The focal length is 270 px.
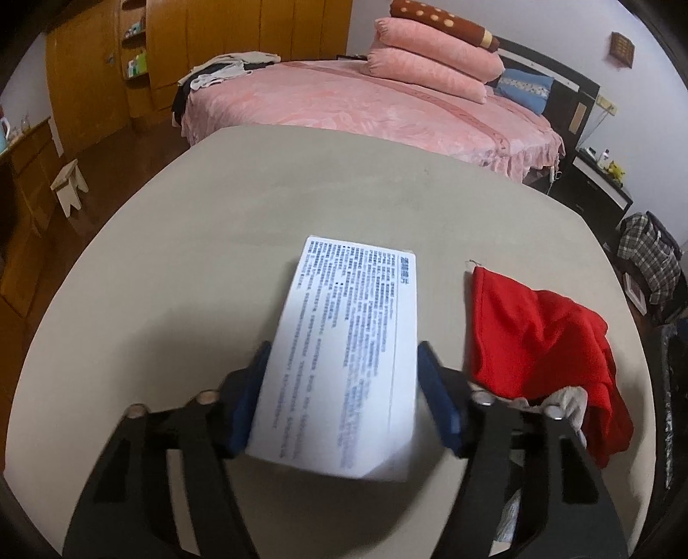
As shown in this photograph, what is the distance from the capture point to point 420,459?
9.8cm

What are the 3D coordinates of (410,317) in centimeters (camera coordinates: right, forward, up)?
(2.7, 10.9, -1.5)

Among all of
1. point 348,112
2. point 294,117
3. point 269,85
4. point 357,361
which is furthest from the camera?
point 269,85

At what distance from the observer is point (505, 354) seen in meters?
0.13

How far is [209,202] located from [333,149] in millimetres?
146

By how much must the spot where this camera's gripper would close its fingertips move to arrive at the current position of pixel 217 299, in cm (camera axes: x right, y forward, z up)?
(-7.4, 0.9, 2.5)

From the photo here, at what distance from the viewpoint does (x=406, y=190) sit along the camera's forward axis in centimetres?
22.7

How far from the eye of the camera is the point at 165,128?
167.2 cm

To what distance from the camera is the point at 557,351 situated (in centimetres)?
10.9

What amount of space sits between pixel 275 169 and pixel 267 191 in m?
0.04

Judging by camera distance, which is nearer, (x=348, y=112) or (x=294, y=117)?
(x=294, y=117)

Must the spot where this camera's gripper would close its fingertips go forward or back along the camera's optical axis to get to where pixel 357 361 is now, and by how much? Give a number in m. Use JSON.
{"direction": "back", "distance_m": 0.036}

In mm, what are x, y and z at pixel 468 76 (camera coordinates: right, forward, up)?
(577, 866, 974)

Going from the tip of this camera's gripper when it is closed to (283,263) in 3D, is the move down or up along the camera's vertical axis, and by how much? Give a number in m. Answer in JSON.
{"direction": "up", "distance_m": 0.047}

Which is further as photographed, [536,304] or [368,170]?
[368,170]

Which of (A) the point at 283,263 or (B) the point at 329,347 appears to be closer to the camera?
(B) the point at 329,347

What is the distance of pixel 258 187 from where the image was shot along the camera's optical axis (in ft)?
0.68

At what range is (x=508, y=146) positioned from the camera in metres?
0.67

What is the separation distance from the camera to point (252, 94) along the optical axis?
0.57 m

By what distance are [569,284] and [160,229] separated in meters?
0.36

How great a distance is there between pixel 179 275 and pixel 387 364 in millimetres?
136

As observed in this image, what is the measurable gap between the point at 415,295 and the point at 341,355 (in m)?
0.04

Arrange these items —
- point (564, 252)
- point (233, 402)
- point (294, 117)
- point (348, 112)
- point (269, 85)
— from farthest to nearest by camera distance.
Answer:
1. point (269, 85)
2. point (348, 112)
3. point (294, 117)
4. point (564, 252)
5. point (233, 402)

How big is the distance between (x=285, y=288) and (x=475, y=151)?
647mm

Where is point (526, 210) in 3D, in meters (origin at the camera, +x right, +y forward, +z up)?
(0.207, 0.245, 0.084)

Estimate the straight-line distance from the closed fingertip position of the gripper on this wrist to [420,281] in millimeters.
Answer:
67

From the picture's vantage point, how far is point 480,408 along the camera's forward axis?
68 millimetres
